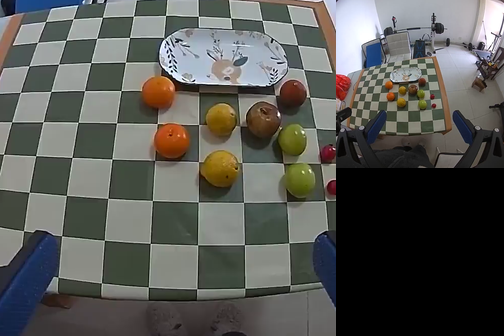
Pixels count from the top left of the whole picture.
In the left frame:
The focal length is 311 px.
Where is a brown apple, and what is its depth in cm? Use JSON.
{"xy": [263, 120], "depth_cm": 52.8}
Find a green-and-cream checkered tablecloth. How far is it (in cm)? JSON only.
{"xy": [80, 152], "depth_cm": 55.5}
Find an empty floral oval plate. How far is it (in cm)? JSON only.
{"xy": [181, 41], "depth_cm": 64.9}
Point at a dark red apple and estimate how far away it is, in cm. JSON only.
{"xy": [293, 93], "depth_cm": 55.9}
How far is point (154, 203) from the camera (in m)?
0.517
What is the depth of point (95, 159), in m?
0.549
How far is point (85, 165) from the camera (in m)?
0.544
